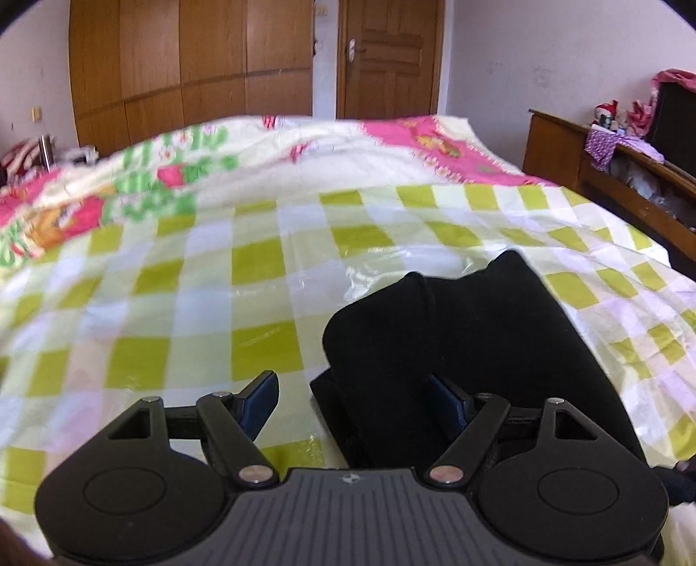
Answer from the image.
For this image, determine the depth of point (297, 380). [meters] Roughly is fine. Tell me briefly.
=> Maybe 0.2 metres.
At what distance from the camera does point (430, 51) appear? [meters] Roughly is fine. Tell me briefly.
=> 2.1 metres.
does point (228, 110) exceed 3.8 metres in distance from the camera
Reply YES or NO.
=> NO.
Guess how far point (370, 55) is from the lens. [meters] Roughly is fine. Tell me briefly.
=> Roughly 2.0 metres from the viewpoint.
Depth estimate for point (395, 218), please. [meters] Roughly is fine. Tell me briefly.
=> Roughly 0.4 metres from the viewpoint.
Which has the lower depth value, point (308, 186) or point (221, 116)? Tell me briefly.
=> Going with point (308, 186).
